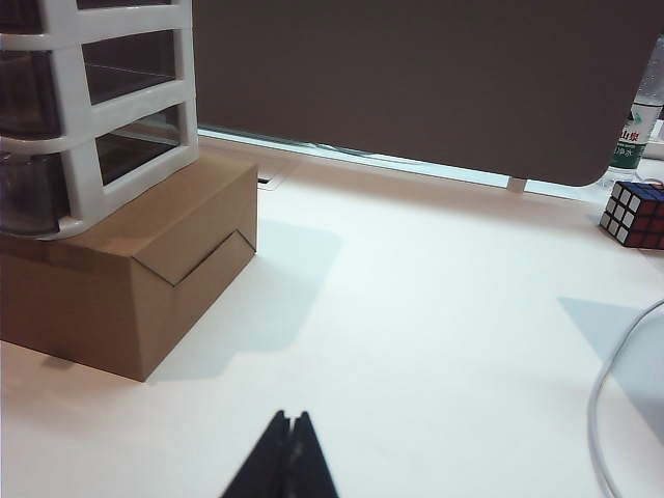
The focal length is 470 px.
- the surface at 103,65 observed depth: 28.1 centimeters.
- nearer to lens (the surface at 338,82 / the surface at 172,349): The surface at 172,349.
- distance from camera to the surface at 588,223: 58.6 centimeters.
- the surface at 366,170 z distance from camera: 66.8 centimeters.
